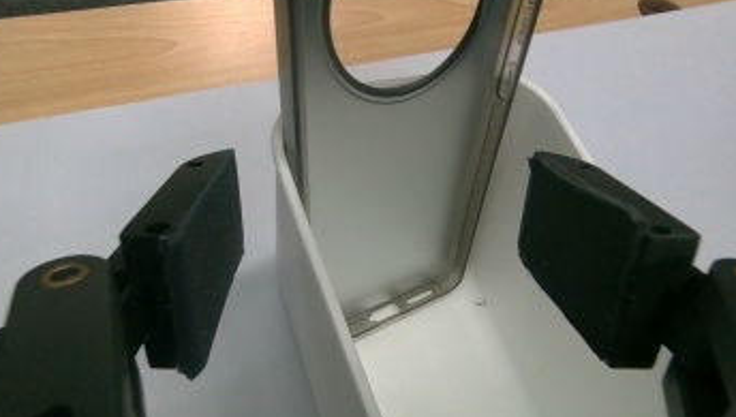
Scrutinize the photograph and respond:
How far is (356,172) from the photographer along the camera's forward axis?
149mm

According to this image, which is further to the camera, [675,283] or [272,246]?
[272,246]

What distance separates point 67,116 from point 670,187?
339 mm

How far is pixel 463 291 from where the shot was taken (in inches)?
8.55

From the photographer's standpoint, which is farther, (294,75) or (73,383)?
(294,75)

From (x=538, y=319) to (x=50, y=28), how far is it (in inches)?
12.35

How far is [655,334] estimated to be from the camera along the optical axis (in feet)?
0.278

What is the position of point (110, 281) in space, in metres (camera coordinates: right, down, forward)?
(-0.041, 0.012, 0.072)

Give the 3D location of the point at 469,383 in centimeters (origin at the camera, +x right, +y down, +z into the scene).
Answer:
(4.4, 7.6, 19.9)

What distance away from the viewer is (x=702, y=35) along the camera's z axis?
373 millimetres

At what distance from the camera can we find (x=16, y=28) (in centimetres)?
27.0

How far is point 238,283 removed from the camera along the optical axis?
0.203 metres

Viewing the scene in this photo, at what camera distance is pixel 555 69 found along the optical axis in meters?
0.317

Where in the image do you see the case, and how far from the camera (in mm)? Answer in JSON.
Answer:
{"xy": [403, 182], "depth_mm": 165}

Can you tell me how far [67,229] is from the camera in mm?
198

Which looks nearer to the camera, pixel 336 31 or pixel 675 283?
pixel 675 283

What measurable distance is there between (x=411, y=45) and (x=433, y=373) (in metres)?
0.227

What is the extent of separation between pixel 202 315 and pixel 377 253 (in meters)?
0.105
